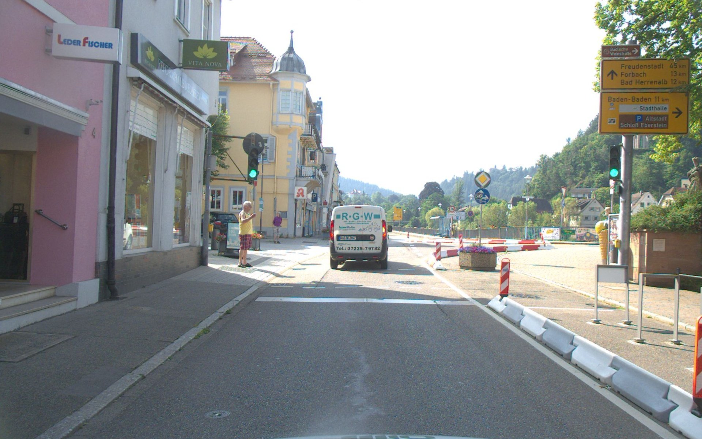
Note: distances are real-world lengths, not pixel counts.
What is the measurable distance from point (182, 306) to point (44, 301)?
2.01 meters

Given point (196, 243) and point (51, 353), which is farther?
point (196, 243)

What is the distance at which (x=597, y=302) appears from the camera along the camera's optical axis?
1117cm

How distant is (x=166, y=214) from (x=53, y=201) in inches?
164

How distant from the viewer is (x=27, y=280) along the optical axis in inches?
332

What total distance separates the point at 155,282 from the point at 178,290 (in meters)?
0.93

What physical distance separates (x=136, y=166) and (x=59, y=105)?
470cm

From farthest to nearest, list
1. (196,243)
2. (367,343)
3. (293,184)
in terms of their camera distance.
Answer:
(293,184)
(196,243)
(367,343)

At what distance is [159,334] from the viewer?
714cm

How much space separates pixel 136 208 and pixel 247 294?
2.87 m

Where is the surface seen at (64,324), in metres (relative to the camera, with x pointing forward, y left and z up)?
(7.44, 3.68, -1.30)

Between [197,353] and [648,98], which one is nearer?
[197,353]

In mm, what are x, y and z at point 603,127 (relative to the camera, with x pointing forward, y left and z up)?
(15613, -6519, 2221)

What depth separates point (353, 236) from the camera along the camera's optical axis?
17276 mm

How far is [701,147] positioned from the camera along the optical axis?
1680cm

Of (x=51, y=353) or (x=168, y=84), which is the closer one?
(x=51, y=353)

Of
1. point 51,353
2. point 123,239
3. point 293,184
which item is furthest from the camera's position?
point 293,184

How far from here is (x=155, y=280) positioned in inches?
463

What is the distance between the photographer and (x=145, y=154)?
1228 centimetres

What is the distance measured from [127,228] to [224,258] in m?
7.35

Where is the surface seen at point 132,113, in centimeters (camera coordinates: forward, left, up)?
(1066, 405, 175)

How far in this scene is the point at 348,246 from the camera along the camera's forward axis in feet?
56.7

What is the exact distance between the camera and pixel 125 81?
1010 cm
